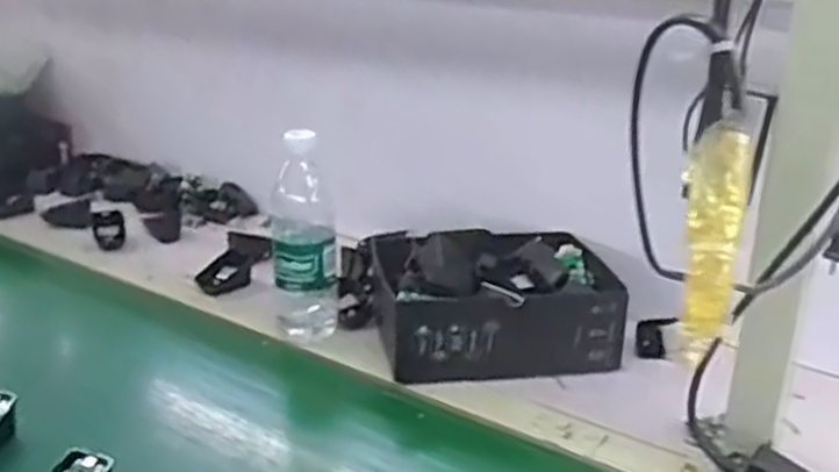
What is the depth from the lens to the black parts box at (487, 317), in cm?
92.3
